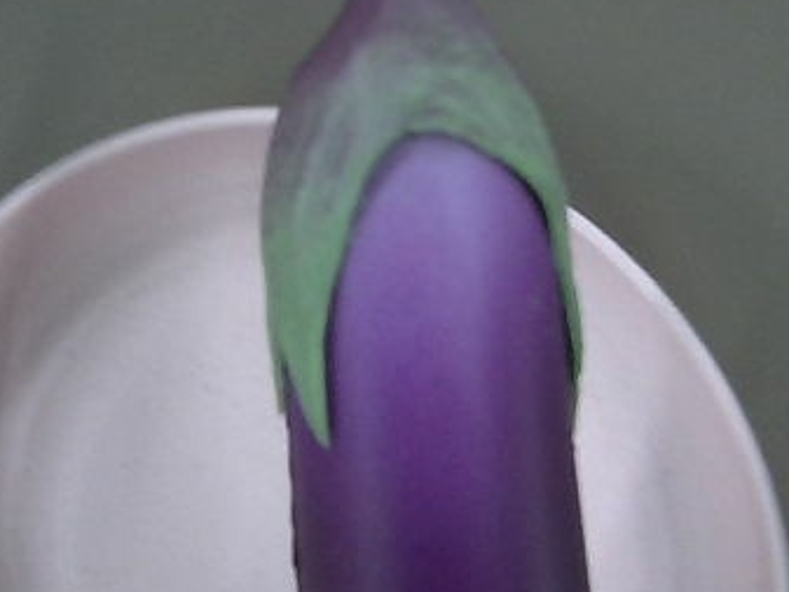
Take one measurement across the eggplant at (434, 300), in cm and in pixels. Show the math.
True size ≈ 3.4 cm
Edge pixels: (270, 308), (572, 294)
Apparent size = √((572 − 270)² + (308 − 294)²) = 302 px
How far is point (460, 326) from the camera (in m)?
0.109
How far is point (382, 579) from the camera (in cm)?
10.6
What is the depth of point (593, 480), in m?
0.247
